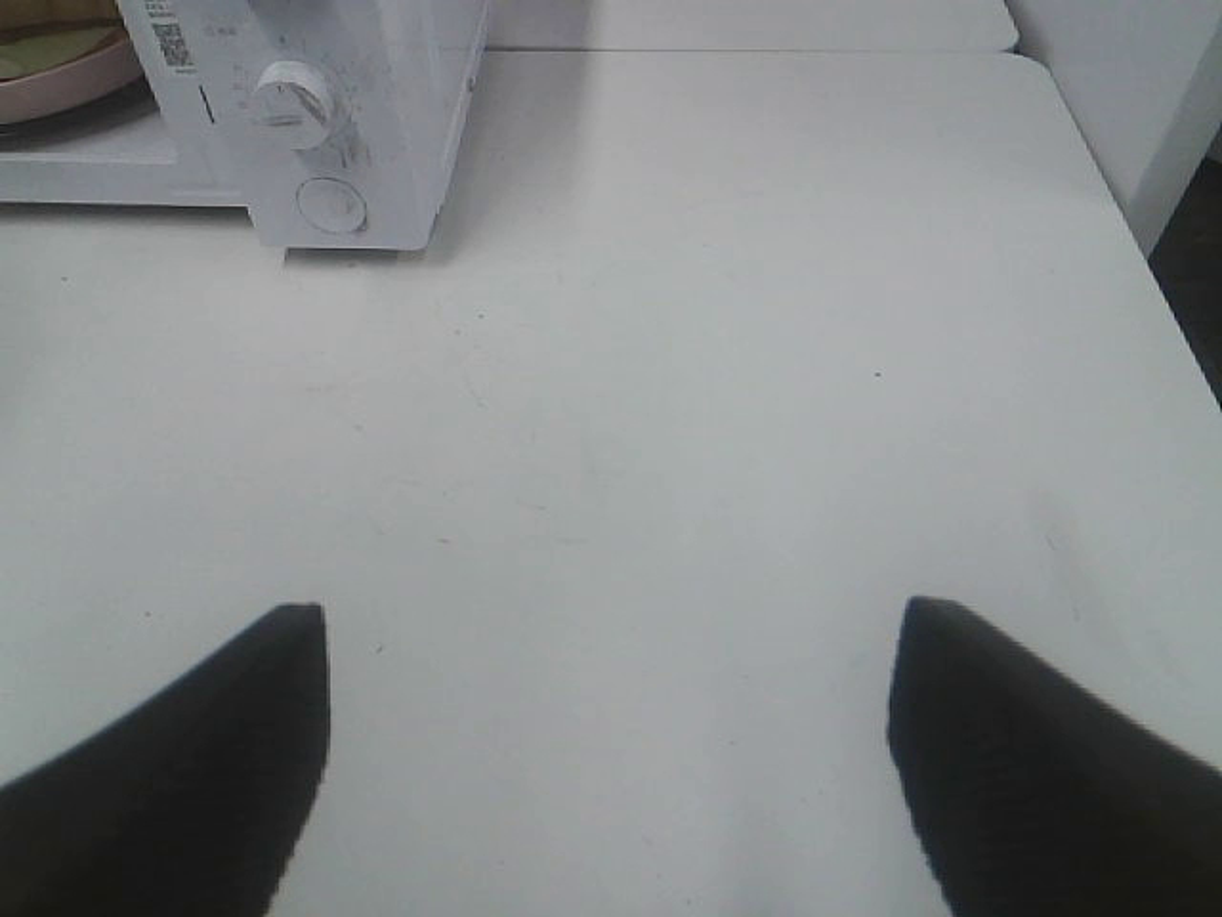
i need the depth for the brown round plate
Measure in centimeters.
~53.3cm
